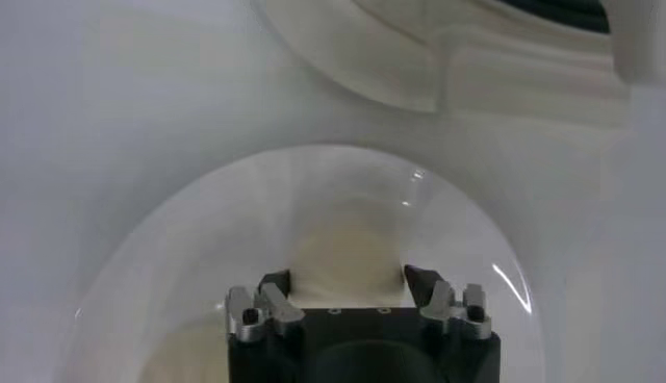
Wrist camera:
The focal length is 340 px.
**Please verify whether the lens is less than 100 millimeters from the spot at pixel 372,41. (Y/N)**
N.

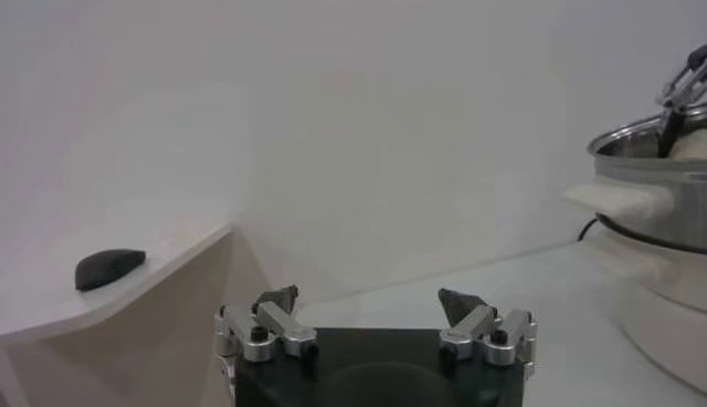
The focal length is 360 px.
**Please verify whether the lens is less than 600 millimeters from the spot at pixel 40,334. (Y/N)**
Y.

